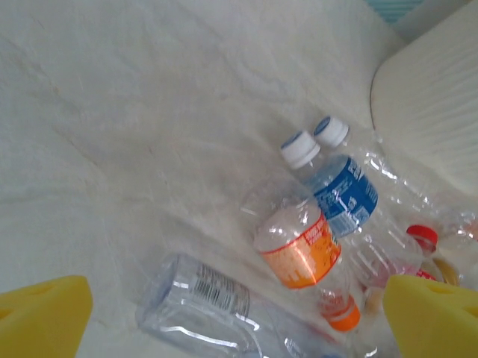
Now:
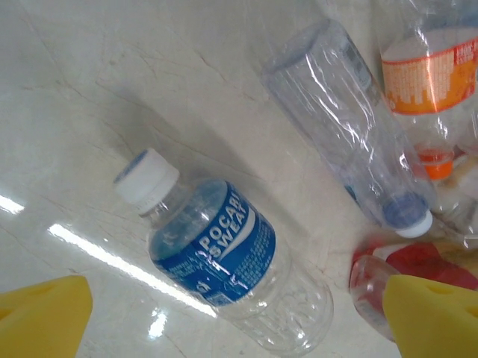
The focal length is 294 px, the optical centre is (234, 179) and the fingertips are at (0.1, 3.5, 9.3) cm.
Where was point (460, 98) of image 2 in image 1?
[329, 264]
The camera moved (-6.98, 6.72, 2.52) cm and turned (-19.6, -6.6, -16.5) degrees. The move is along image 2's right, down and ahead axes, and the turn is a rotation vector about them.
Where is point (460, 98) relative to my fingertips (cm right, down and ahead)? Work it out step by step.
Match in image 1: (329, 264)
Lens distortion: small
Corrected for the turn = (329, 264) rotated by (19.6, 6.6, 16.5) degrees = (348, 191)
Parallax in x = 348 − 460 = -112 px
Pixels from centre = 348 − 234 = 114 px
Depth = (focal length × move right − pixels from centre × move ahead) ÷ parallax = (294 × (-6.98) − 114 × 2.52) ÷ (-112) = (-2052.12 − 287.28) ÷ (-112) = -2339.4 ÷ (-112) = 20.9 cm
Right of the camera ≈ 16.3 cm
Down from the camera ≈ -5.9 cm
Offset = (right, down, depth) − fingertips = (16.3, -5.9, 20.9) − (0.1, 3.5, 9.3) = (16.2, -9.4, 11.6) cm
Would the fingertips close on that exact spot? no
